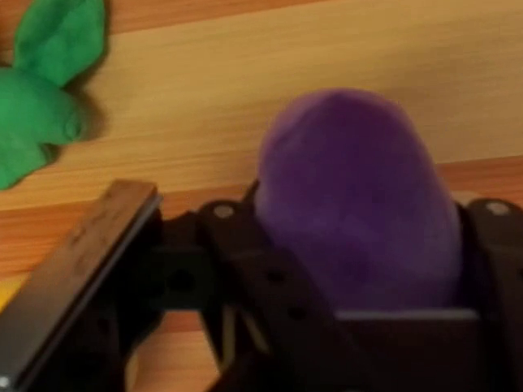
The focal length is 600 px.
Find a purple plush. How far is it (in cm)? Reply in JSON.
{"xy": [355, 206], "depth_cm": 12.2}
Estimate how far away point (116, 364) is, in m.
0.09
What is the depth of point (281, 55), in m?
0.20
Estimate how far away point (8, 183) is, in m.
0.22
